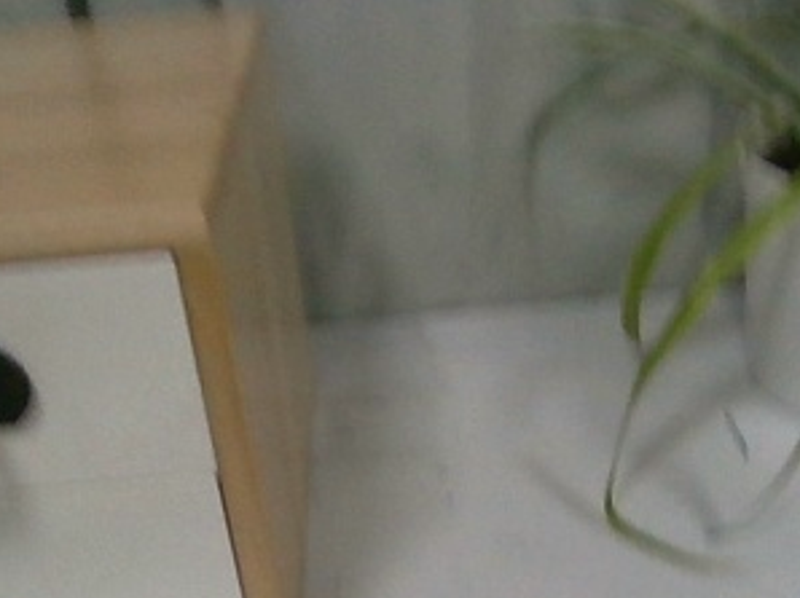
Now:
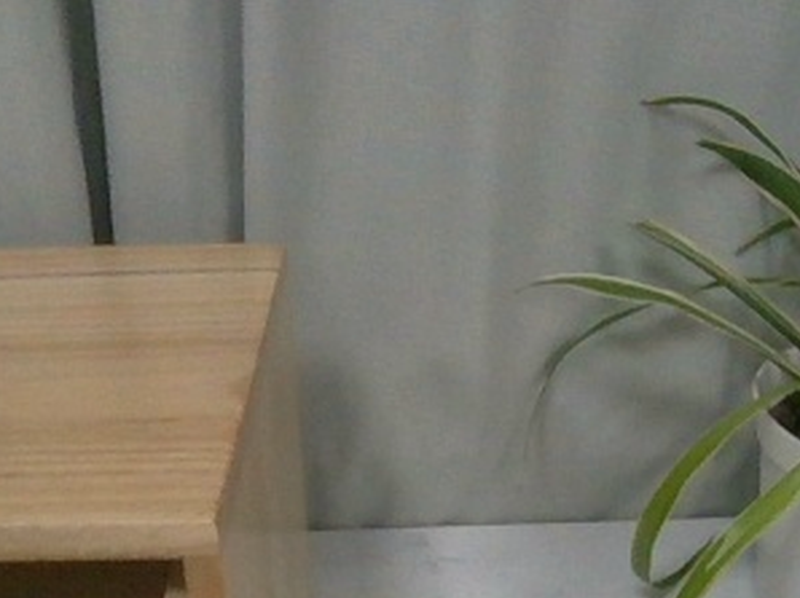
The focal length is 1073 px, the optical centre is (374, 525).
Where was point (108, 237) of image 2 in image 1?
[84, 11]
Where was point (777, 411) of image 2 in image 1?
[756, 145]
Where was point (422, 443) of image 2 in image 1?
[413, 224]
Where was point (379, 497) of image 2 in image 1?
[375, 284]
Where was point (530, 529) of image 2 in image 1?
[524, 309]
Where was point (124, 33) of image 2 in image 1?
out of view
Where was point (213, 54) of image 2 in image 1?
out of view
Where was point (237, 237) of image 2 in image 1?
[214, 12]
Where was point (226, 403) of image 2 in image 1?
[207, 126]
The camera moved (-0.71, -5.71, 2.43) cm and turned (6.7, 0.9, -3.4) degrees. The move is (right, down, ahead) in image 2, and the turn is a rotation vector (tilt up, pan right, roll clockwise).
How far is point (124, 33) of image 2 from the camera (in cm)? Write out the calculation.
In image 1: out of view, so can't triangulate
Depth by eye ~ 49.4 cm
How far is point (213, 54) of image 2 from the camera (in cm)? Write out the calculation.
In image 1: out of view, so can't triangulate
Depth by eye ~ 50.5 cm
